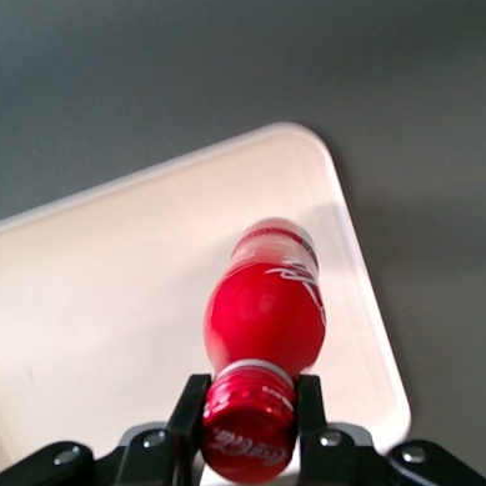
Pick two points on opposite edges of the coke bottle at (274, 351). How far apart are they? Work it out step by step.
True span ≈ 4.2 cm
Endpoints: (207, 350), (319, 353)
Span in the image = √((319 − 207)² + (353 − 350)²) = 112 px
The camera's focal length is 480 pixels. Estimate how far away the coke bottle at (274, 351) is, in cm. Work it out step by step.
Depth = focal length × true span ÷ span in the image = 480 × 4.2 ÷ 112 = 18.0 cm
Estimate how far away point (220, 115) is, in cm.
35.2
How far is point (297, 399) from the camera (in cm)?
13.6
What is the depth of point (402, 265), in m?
0.360
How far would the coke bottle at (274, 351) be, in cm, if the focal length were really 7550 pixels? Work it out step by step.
Depth = focal length × true span ÷ span in the image = 7550 × 4.2 ÷ 112 = 283.1 cm
